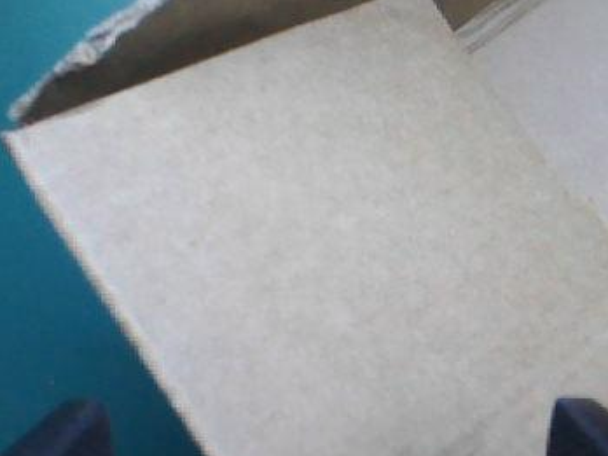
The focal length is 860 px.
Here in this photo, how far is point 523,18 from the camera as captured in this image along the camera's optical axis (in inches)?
9.37

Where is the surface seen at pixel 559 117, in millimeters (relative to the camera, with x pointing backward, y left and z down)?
(-233, -69, -30)

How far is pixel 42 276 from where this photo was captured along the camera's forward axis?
0.24m

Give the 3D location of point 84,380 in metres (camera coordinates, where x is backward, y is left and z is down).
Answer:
(-0.239, 0.060, 0.042)

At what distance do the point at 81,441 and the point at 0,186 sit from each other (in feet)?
0.53

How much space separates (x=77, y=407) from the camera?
0.367 feet

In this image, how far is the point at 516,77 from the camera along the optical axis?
236mm

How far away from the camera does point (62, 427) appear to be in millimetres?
105

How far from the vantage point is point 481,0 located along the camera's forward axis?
0.23 metres

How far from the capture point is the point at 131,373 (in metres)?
0.24

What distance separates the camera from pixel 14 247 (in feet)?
0.81

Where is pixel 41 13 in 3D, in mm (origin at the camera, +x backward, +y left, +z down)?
(-254, 76, -62)

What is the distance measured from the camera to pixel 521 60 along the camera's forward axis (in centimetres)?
23.6
